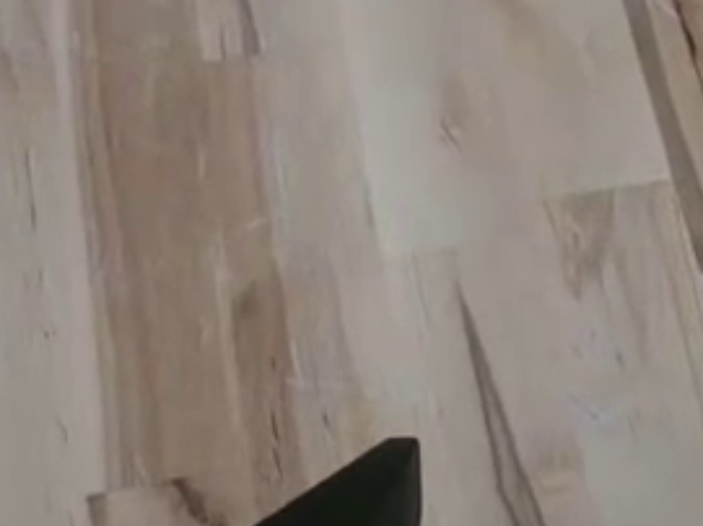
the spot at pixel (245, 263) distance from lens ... 255 mm
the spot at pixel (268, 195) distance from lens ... 262 mm
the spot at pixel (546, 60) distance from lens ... 265 mm
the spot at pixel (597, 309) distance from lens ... 233 mm
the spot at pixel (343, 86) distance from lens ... 272 mm
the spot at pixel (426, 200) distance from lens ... 253 mm
